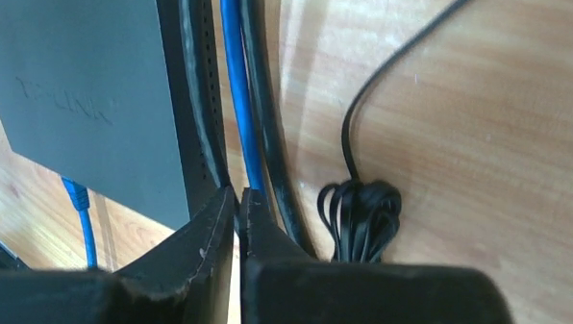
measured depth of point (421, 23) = 11.0 centimetres.
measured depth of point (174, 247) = 8.9 centimetres.
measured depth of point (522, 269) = 12.5 centimetres.
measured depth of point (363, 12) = 11.6 centimetres.
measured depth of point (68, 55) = 16.2 centimetres.
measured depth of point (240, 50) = 13.5 centimetres.
